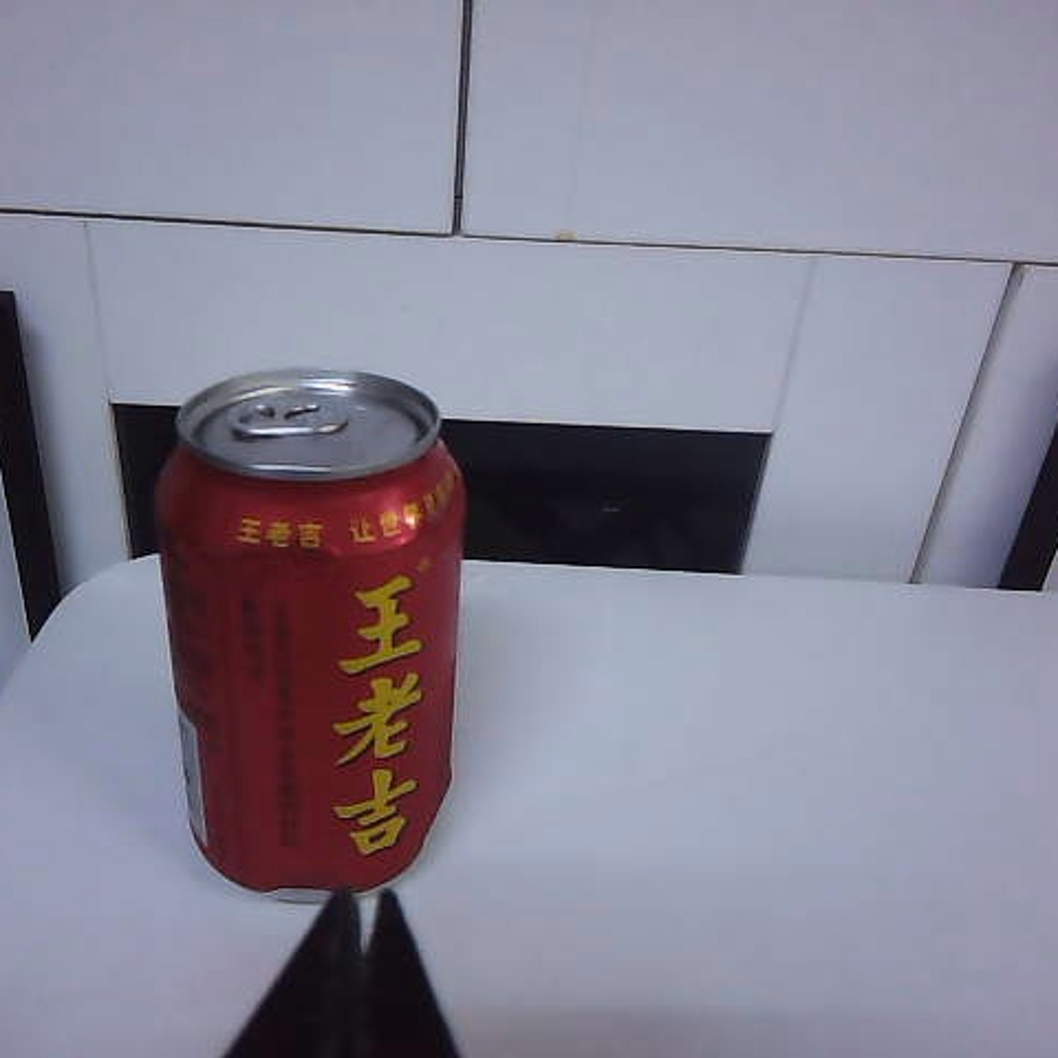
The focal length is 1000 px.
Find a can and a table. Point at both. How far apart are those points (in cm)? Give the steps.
Can: at (314, 640), depth ≈ 19.4 cm
Table: at (746, 774), depth ≈ 28.1 cm
Difference across the image ≈ 11.9 cm
Depth difference = 28.1 - 19.4 = 8.7 cm
Distance = √(difference across the image² + depth difference²) = √(11.9² + 8.7²) = 14.7 cm
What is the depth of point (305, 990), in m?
0.08
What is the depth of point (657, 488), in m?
0.40
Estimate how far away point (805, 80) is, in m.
0.33
